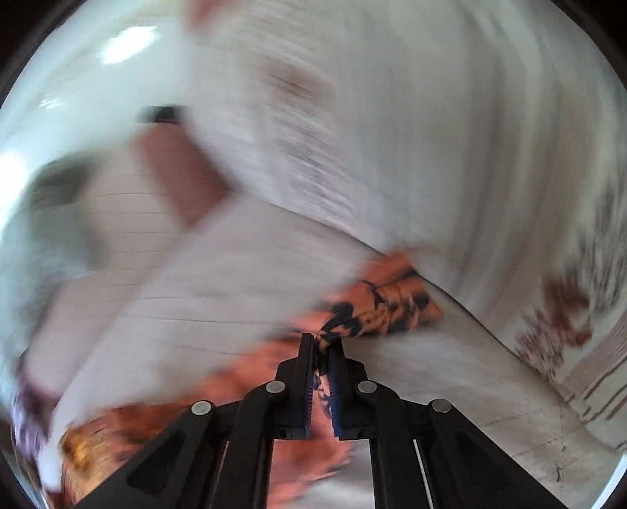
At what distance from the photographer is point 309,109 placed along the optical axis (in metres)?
0.18

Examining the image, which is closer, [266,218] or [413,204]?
[413,204]

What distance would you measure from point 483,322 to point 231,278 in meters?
0.30

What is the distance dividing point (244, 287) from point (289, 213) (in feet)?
0.44

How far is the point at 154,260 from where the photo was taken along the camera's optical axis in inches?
14.73

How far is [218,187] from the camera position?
410 millimetres

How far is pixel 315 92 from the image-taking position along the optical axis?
165 mm

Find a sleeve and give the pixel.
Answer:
[383, 309]

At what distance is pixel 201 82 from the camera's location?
0.26 meters

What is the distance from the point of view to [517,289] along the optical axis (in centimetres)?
13.5

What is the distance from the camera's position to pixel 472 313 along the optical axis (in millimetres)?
192

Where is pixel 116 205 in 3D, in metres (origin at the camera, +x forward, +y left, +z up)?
(0.311, 0.362, 0.126)

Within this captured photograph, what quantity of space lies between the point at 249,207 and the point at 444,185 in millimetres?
334

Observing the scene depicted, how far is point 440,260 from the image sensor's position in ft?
0.64

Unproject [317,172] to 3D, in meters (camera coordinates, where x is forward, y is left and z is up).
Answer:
(0.249, 0.000, 0.112)

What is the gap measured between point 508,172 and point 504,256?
0.210 feet

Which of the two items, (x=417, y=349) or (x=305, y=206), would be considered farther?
(x=305, y=206)

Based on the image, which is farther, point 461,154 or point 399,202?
point 399,202
